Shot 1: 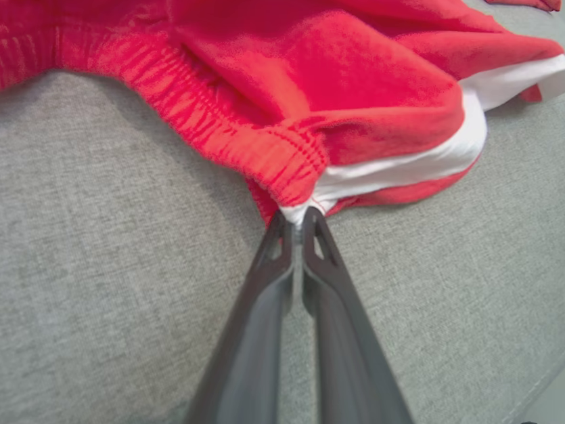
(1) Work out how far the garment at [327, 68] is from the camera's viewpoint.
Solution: 11.3 centimeters.
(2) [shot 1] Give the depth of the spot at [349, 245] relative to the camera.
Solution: 12.4 centimeters.
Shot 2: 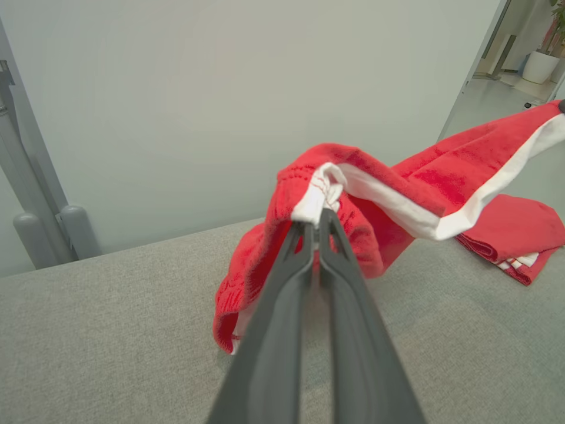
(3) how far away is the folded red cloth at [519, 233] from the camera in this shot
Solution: 36.9 centimeters.
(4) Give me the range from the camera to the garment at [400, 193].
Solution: 13.8 centimeters.
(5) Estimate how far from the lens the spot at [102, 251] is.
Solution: 60.6 centimeters.
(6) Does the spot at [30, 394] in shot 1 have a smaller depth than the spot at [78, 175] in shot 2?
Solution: Yes.
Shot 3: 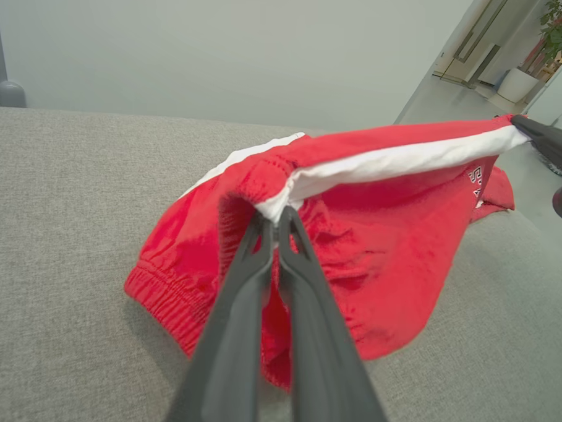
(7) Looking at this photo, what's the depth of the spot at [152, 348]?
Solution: 16.1 centimeters.
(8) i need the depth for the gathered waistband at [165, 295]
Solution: 15.2 centimeters.
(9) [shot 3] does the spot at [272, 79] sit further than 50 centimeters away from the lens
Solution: Yes.
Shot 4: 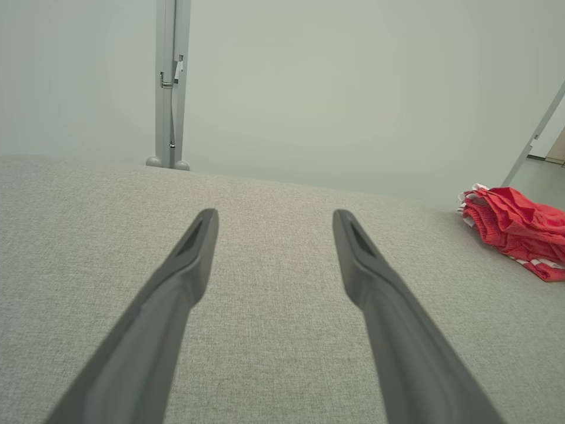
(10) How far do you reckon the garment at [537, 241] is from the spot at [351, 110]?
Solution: 46.4 centimeters.
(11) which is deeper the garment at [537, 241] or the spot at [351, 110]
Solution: The spot at [351, 110].
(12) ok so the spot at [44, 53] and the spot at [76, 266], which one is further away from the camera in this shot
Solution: The spot at [44, 53].
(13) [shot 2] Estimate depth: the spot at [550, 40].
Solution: 306.7 centimeters.
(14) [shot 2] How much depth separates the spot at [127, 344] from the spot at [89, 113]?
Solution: 20.5 centimeters.
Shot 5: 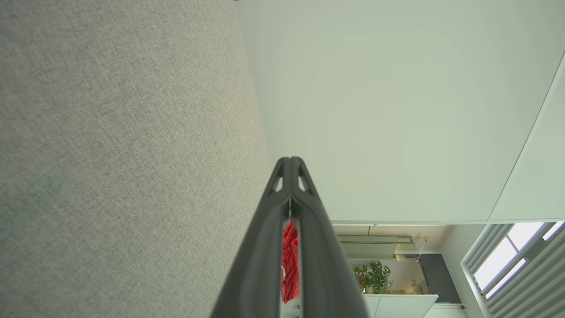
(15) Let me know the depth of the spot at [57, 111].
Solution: 10.7 centimeters.
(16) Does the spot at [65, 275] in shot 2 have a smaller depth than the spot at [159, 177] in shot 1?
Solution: No.
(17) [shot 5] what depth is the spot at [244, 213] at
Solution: 31.9 centimeters.
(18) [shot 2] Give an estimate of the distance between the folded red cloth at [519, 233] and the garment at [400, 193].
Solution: 36.0 centimeters.
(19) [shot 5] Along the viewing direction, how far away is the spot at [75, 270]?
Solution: 11.6 centimeters.
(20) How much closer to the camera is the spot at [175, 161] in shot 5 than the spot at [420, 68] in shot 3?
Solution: 61.4 centimeters.
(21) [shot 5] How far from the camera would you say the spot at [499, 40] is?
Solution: 53.9 centimeters.
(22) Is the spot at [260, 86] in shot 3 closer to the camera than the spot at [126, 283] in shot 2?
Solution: No.
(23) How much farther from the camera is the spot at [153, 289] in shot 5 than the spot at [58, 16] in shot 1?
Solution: 6.5 centimeters.
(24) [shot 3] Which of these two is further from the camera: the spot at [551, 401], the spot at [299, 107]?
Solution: The spot at [299, 107].
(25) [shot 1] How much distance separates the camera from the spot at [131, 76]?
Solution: 10.8 centimeters.
